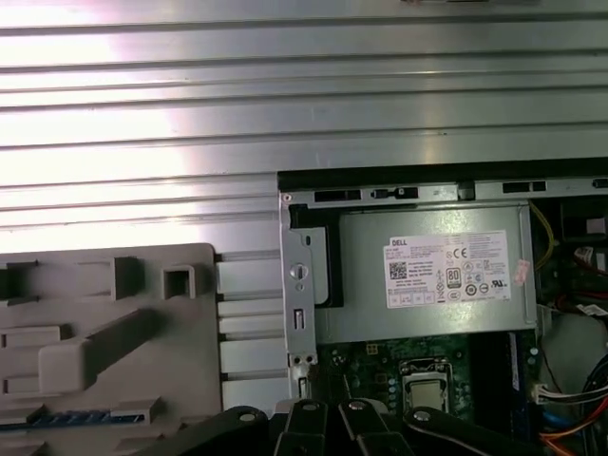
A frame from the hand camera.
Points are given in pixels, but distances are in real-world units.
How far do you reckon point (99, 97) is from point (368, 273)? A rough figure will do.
Approximately 33 centimetres.

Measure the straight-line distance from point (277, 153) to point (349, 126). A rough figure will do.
Approximately 8 centimetres.

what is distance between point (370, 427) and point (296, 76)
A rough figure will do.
Approximately 36 centimetres.

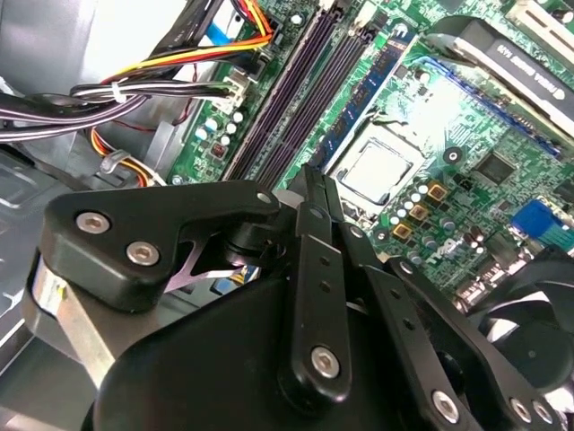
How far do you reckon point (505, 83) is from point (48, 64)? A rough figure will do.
Approximately 27 centimetres.

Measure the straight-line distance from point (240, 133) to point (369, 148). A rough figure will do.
Approximately 8 centimetres.

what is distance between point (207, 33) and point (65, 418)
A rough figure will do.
Approximately 23 centimetres.

